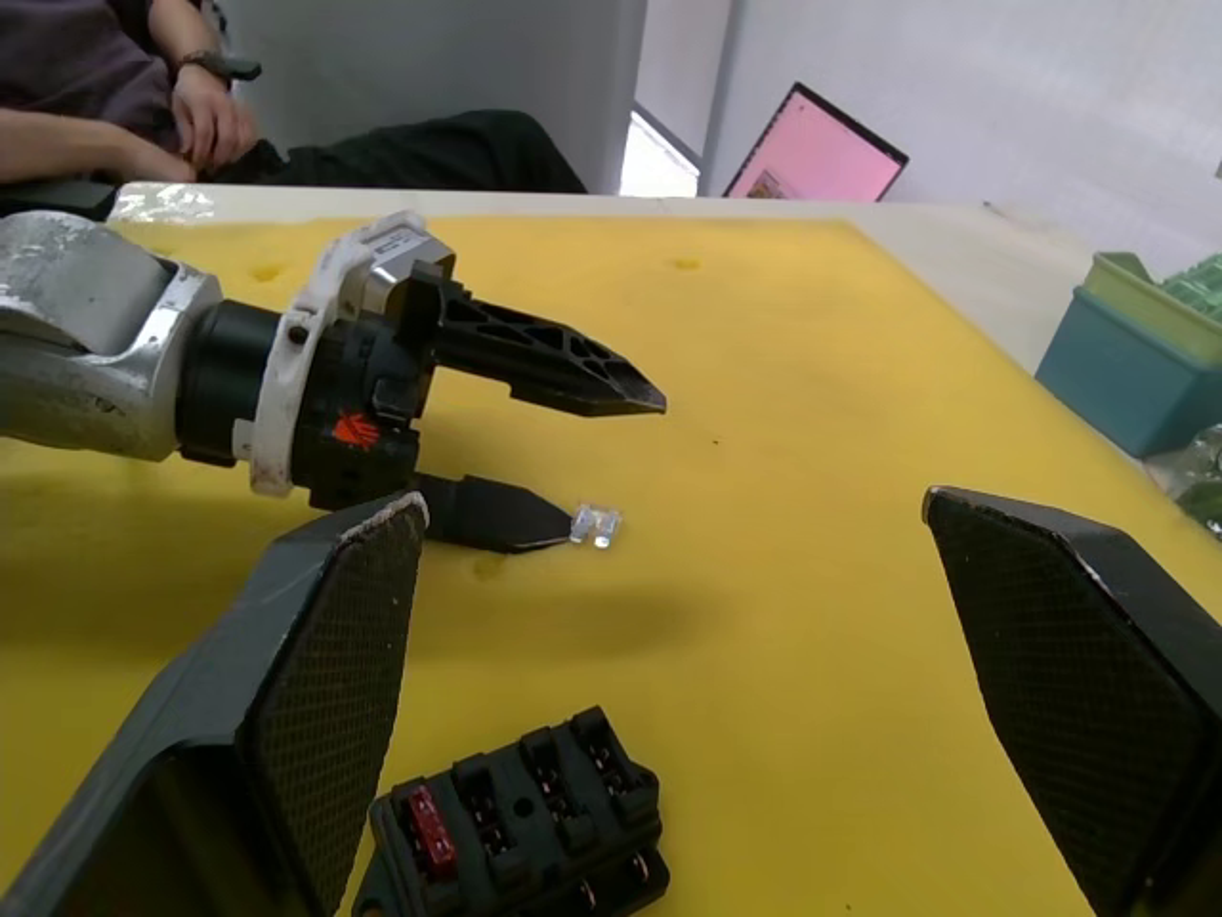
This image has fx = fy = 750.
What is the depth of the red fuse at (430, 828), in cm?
16.0
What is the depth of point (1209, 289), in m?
0.49
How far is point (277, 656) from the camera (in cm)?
6.2
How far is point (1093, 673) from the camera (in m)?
0.07
